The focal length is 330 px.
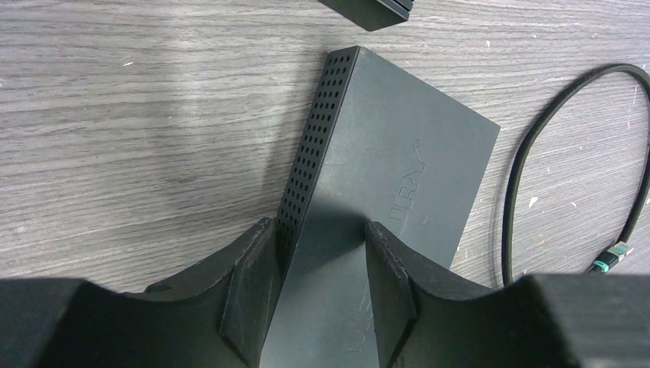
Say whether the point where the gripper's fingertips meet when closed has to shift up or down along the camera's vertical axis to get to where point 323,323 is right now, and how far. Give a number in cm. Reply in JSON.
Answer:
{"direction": "down", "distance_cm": 4.5}

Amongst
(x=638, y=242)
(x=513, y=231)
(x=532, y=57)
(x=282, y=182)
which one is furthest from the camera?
(x=638, y=242)

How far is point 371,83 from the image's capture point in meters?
0.135

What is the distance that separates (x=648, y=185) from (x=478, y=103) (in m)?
0.294

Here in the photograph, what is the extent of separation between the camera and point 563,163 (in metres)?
0.264

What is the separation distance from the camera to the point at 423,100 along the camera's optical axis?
0.489 feet

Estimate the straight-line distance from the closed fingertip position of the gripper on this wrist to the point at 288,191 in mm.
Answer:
21

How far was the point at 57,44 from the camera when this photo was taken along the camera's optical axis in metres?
0.104

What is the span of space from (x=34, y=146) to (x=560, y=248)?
365 mm

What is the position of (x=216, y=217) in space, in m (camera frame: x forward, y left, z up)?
(0.141, 0.046, -0.013)

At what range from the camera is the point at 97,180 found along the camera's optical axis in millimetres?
118

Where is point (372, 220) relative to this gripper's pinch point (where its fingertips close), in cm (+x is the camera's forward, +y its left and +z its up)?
(0.3, -2.5, 0.2)

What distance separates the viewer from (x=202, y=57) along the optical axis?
12.5 centimetres

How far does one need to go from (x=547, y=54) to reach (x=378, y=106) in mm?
163

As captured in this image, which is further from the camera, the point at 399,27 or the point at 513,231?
the point at 513,231

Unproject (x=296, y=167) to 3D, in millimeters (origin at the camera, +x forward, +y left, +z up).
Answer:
(149, 13, 8)

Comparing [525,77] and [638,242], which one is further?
[638,242]

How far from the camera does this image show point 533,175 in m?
0.247

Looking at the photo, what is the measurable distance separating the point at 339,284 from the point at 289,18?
4.63 inches

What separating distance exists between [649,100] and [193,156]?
1.334ft

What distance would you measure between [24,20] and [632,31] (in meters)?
0.387

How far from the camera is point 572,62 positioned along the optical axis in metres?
0.238

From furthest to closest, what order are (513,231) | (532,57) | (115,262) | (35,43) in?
(513,231), (532,57), (115,262), (35,43)

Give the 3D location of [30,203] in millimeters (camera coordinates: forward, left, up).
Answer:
(110, 99, -6)

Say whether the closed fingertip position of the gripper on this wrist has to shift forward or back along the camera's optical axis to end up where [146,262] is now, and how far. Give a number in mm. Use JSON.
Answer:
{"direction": "back", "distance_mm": 18}

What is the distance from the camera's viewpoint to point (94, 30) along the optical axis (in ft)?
0.354

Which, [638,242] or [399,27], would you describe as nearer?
[399,27]
